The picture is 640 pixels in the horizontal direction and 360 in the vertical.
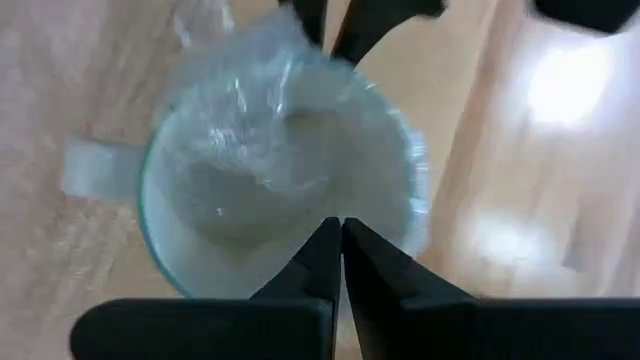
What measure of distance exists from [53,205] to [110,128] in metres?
0.042

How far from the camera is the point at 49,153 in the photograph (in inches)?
5.47

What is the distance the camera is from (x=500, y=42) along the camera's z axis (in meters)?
0.188

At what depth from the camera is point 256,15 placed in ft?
0.505

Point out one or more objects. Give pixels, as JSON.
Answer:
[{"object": "mug", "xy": [280, 180]}]

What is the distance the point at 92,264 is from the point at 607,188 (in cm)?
31.5

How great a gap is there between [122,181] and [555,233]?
0.259m

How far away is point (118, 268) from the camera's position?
0.498ft

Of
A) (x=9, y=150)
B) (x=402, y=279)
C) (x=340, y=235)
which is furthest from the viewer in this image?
(x=9, y=150)

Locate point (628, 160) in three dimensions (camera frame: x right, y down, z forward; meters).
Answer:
(0.215, -0.015, 0.224)

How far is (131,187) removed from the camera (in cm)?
14.7

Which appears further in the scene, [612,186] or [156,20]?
[612,186]

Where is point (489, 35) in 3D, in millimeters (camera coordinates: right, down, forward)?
(98, -84, 186)

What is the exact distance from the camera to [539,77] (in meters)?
0.198

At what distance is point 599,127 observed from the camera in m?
0.214

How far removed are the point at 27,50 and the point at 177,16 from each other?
0.062 metres

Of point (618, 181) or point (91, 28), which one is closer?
point (91, 28)

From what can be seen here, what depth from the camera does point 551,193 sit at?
21.0 centimetres
